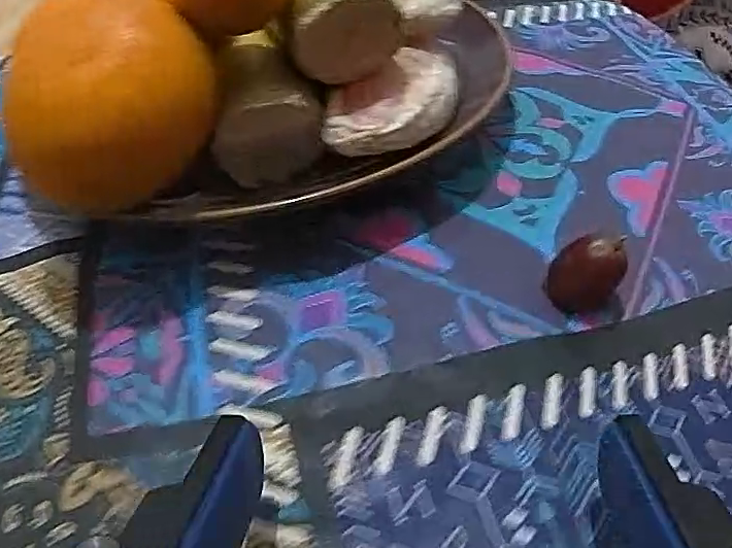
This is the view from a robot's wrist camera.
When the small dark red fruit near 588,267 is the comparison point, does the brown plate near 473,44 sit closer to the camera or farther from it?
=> farther
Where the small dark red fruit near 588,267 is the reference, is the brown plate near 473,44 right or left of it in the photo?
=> left
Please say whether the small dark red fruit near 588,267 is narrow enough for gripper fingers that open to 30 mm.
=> yes
